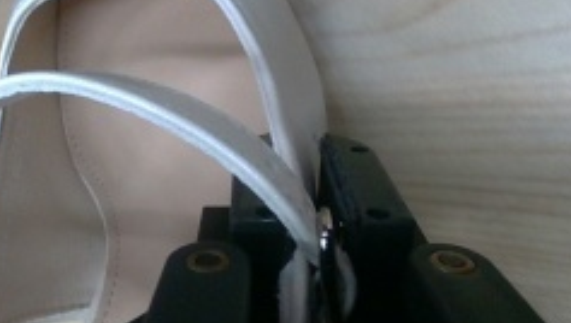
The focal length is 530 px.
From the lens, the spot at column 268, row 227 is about 8.4 centimeters away.
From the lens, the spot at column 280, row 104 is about 11.2 centimeters away.
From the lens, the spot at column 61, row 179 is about 15.7 centimeters away.
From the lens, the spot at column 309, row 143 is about 11.9 centimeters away.
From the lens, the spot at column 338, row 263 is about 8.2 centimeters away.
